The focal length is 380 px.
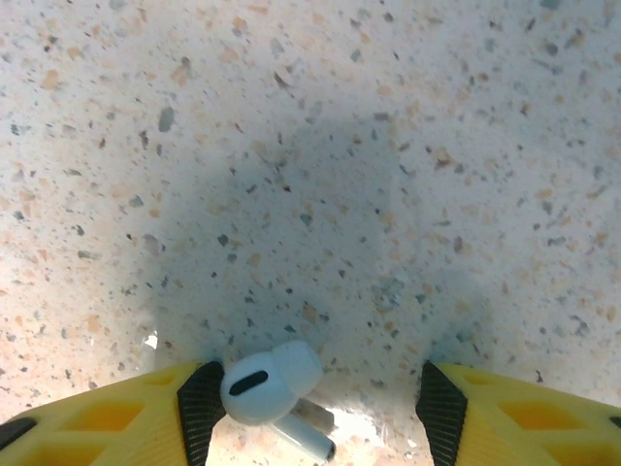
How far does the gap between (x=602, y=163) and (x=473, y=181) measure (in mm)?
28

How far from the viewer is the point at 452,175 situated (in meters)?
0.08

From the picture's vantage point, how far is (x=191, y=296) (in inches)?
3.56

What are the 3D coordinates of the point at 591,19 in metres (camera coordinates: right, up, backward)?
(0.058, 0.045, -0.078)

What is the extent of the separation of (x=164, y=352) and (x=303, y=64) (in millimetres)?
75

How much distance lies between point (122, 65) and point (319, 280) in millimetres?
64

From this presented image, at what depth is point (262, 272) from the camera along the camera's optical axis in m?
0.09

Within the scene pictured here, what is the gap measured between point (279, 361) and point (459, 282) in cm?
4.5

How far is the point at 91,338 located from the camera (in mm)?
93

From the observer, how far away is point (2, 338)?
0.307 ft

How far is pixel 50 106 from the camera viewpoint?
8.4 centimetres

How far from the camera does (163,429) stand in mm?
64

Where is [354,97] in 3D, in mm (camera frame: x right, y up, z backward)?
(9, 30, -82)

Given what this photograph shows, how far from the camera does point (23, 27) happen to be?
0.266 ft

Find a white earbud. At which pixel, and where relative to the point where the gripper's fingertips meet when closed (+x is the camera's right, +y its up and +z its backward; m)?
(264, 381), offset (-0.012, 0.003, 0.009)

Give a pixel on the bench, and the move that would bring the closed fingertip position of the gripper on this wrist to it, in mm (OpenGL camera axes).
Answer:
(319, 146), offset (0, 55, 9)
